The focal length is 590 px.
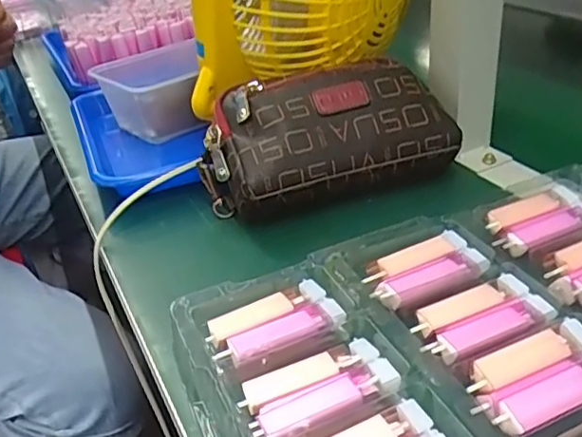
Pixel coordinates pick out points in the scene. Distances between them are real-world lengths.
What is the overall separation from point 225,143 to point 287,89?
0.06 m

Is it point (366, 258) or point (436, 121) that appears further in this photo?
point (436, 121)

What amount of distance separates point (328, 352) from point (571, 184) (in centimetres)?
23.7

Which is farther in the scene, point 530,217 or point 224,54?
point 224,54

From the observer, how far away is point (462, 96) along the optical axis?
1.587ft

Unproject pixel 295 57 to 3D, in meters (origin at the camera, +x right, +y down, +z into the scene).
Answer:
(0.004, -0.135, 0.500)

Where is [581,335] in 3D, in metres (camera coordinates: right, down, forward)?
(0.148, 0.060, 0.305)

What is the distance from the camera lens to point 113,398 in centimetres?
66.9

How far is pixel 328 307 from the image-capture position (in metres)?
0.34

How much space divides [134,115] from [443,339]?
428 mm

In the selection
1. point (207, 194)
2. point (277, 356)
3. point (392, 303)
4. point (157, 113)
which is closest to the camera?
point (277, 356)

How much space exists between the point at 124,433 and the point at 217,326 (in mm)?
463

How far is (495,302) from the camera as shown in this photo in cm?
33.7

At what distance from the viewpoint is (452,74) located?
47.5cm

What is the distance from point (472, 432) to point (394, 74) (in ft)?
0.93

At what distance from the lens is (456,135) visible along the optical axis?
459 millimetres

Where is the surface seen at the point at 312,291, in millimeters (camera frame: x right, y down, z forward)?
(13, 44, 357)

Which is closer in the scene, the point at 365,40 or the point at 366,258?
the point at 366,258

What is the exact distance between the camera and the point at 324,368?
30.7 cm

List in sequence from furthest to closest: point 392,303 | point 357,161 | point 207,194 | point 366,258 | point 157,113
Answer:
point 157,113 > point 207,194 > point 357,161 > point 366,258 > point 392,303

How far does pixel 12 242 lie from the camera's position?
0.94 meters

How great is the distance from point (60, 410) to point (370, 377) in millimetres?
494

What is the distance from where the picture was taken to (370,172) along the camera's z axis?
0.45m
